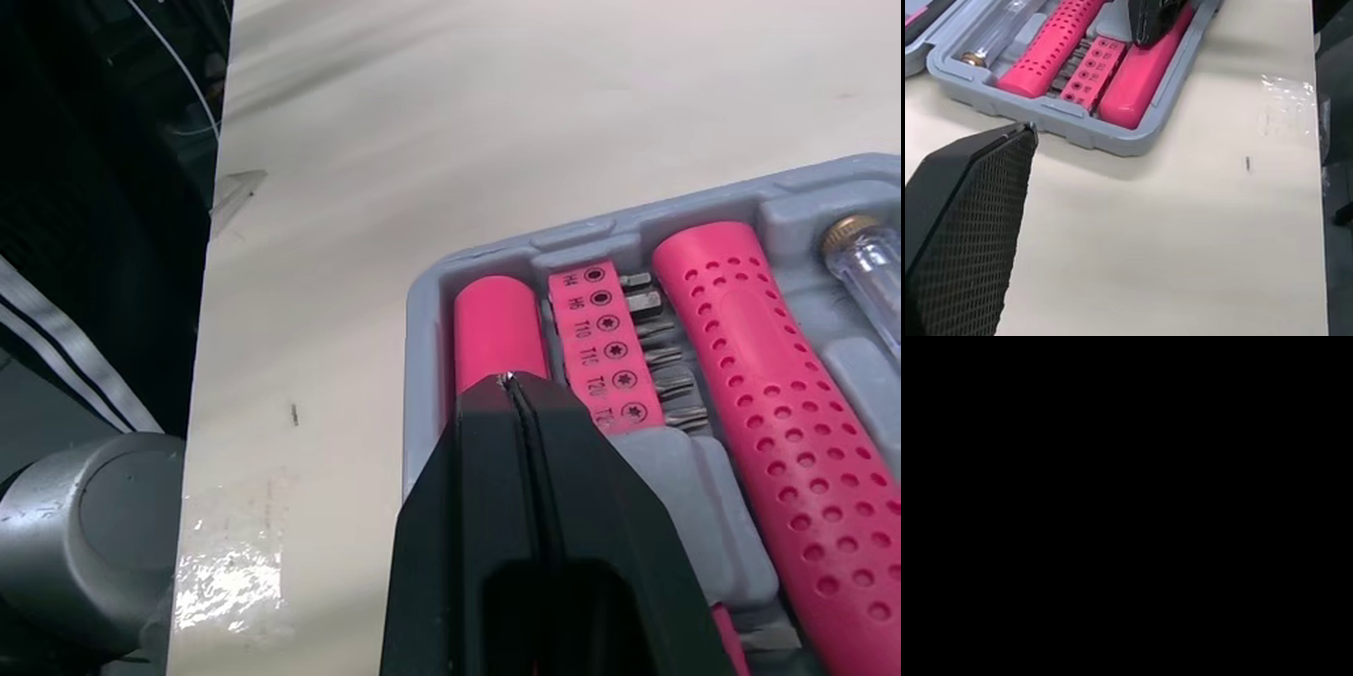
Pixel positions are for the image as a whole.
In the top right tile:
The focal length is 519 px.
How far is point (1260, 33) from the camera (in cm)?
29.0
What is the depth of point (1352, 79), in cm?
43.5
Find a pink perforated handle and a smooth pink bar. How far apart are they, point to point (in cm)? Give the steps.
Pink perforated handle: at (1065, 34), depth ≈ 25.9 cm
Smooth pink bar: at (1145, 74), depth ≈ 24.3 cm
Offset across the image ≈ 4.6 cm
Depth offset = 25.9 − 24.3 = 1.6 cm
Straight-line distance = √(offset across the image² + depth offset²) = √(4.6² + 1.6²) = 4.9 cm
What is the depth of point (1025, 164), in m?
0.10
